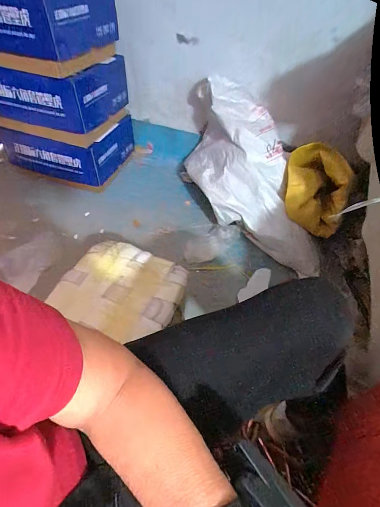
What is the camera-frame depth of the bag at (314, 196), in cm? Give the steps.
Edges: (318, 142), (318, 237)
Real size across the view ≈ 28.5 cm
Size in pixels = 237 - 142 = 95 px
Focal length ≈ 300 px
Depth = focal length × real size / size in pixels = 300 × 28.5 / 95 = 90.0 cm
